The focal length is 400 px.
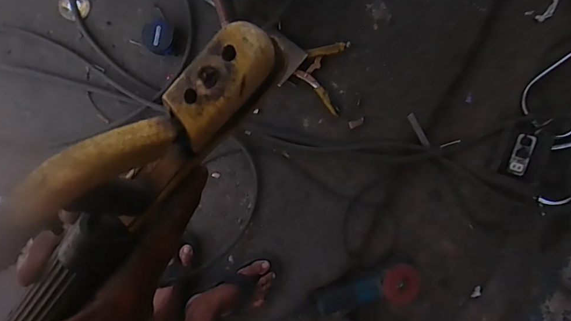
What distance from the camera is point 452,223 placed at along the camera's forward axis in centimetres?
112.0

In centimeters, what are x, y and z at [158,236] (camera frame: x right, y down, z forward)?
(-6.7, 4.0, 21.1)

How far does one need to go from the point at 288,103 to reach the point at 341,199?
28.5cm

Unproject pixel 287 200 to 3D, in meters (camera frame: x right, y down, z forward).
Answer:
(0.006, 0.101, 1.007)

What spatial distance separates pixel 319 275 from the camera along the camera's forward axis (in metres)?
1.046

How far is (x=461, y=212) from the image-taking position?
1109mm

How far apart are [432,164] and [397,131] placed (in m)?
0.143

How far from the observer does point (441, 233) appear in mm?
1128

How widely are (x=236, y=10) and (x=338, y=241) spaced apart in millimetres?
629

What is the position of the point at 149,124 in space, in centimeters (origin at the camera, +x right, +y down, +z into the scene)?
(-5.9, -1.6, 17.5)

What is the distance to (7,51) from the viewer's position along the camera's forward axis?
0.961 m

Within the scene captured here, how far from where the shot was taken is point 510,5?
3.366 feet

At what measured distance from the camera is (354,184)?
1.026m

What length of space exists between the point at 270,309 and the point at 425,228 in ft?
1.569

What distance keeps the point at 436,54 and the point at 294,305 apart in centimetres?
74.0

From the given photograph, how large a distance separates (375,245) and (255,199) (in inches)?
13.65

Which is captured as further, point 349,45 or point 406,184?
point 406,184

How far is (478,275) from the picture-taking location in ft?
3.677

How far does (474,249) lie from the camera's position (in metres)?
1.110
